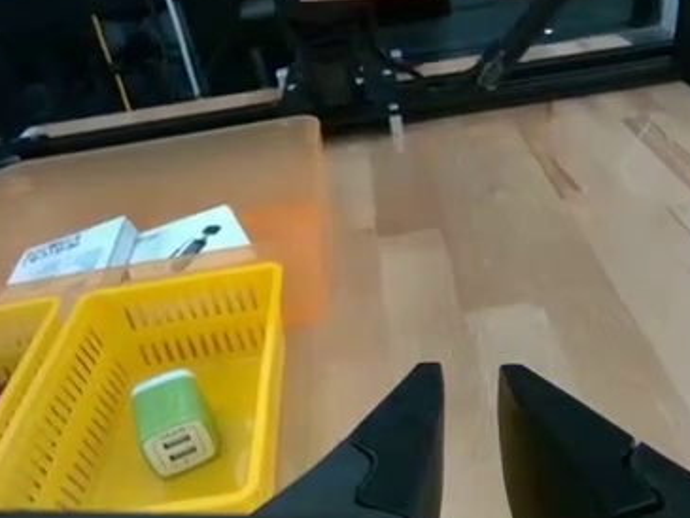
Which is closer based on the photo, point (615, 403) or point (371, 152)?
point (615, 403)

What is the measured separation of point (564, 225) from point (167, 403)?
0.278m

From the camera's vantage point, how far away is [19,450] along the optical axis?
262mm

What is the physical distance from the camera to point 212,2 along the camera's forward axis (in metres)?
0.868

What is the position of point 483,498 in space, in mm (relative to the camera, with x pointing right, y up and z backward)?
(59, -103, -253)

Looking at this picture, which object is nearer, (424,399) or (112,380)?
(424,399)

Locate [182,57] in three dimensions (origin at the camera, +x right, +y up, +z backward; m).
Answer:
(-0.226, 0.283, -0.908)

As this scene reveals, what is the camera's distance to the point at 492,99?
0.596 meters

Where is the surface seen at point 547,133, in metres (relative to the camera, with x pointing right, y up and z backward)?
(0.181, 0.112, -0.535)

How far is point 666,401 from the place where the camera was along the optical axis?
0.900 feet

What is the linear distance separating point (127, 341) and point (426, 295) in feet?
0.573

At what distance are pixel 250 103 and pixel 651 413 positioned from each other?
0.560 metres

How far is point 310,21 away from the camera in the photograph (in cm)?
56.5

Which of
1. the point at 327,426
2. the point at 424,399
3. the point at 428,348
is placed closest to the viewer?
the point at 424,399

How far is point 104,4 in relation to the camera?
0.878 m

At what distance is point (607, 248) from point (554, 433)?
34.2cm

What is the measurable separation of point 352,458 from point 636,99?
59.5 cm

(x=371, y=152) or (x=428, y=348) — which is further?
(x=371, y=152)

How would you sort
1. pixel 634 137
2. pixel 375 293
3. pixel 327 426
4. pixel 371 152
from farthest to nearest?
pixel 371 152 > pixel 634 137 > pixel 375 293 > pixel 327 426

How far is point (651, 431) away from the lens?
10.33 inches

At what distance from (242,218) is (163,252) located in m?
0.074

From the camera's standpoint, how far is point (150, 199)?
513 millimetres

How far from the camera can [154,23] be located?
0.956 m
